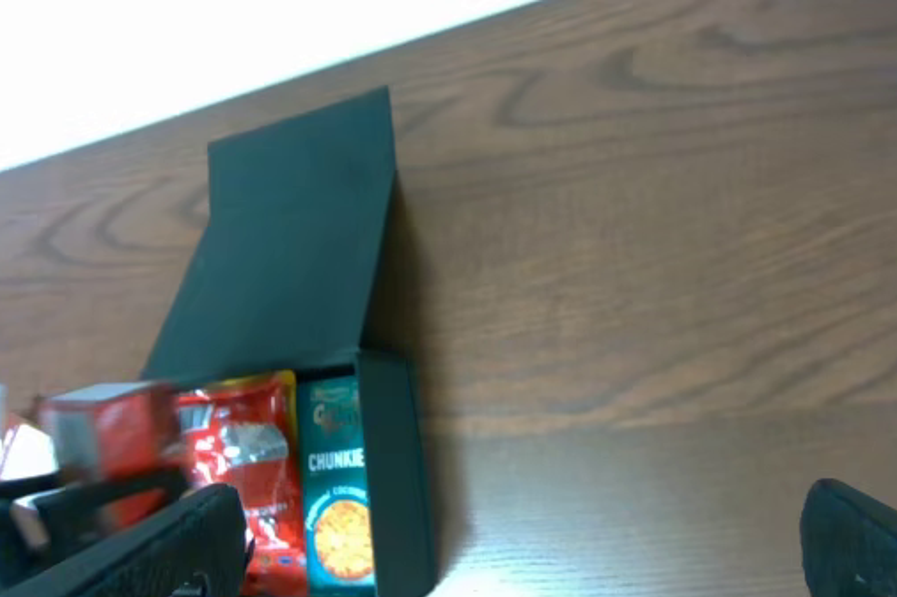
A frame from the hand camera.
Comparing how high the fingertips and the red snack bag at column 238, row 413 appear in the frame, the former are lower.
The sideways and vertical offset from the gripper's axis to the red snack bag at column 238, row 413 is 8.2 inches left and 6.9 inches down.
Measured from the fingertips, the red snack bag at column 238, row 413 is 15.6 inches away.
